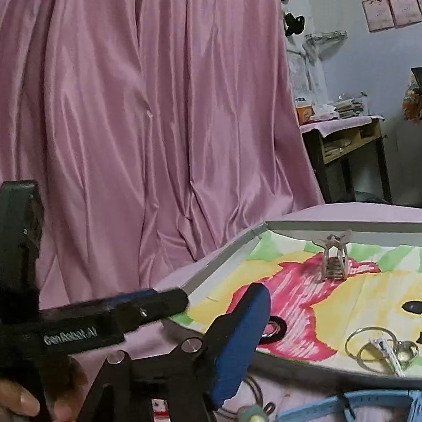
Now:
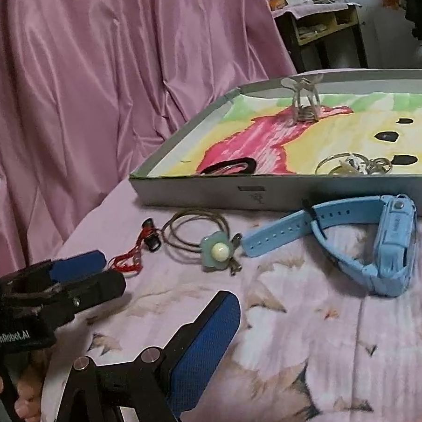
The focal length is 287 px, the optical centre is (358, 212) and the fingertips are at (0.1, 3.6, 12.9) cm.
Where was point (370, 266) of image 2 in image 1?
out of view
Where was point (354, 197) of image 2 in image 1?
[384, 389]
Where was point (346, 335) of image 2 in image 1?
out of view
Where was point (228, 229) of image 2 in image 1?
[261, 394]
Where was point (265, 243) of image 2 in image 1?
[298, 418]
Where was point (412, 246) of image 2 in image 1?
out of view
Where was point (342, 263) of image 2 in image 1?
out of view
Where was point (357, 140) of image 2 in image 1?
[385, 313]
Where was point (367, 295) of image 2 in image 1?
out of view
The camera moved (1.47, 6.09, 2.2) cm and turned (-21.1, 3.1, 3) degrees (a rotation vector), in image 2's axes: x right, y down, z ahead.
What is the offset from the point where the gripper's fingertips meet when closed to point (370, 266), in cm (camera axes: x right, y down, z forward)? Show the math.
Same point in image 1: out of view, so can't triangulate
Estimated depth ~ 14.2 cm
Right of the camera = (x - centre x) * depth / focal length = (370 - 358) * 14.2 / 287 = 0.6 cm
Down from the camera = (y - centre y) * depth / focal length = (266 - 212) * 14.2 / 287 = 2.7 cm
Offset = (right, down, depth) - fingertips = (0.6, 2.7, 14.2) - (0.1, 3.6, 12.9) = (0.5, -0.9, 1.3) cm
If I closed now, would that point be between the fingertips? maybe
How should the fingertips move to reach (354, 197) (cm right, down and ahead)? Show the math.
Same point in image 1: (384, 389)
Lens distortion: too large to triangulate
Estimated depth ~ 17.8 cm
Right of the camera = (x - centre x) * depth / focal length = (354 - 358) * 17.8 / 287 = -0.2 cm
Down from the camera = (y - centre y) * depth / focal length = (197 - 212) * 17.8 / 287 = -0.9 cm
Offset = (right, down, depth) - fingertips = (-0.2, -0.9, 17.8) - (0.1, 3.6, 12.9) = (-0.3, -4.5, 4.9) cm
If I closed now, would that point be between the fingertips? no
